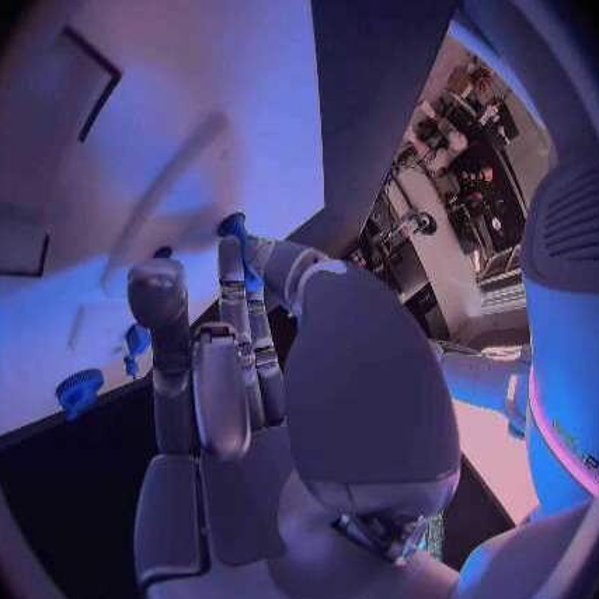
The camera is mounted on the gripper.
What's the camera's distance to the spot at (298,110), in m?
0.089 meters

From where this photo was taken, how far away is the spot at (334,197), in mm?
223 millimeters

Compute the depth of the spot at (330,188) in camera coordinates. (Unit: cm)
19.6 centimeters

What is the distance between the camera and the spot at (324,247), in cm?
39.3 centimeters

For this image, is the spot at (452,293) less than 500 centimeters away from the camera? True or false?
true

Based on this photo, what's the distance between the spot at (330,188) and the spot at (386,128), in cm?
8.1 centimeters

